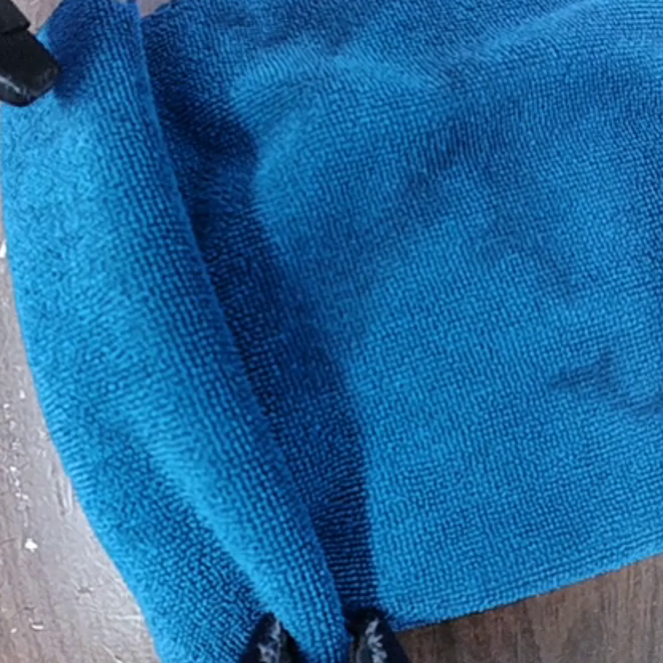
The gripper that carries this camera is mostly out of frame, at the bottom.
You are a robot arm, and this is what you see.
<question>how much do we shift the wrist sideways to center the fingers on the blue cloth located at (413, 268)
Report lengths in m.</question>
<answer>right: 0.016 m</answer>
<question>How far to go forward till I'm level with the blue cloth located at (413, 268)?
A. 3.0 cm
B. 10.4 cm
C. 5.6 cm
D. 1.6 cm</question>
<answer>A</answer>
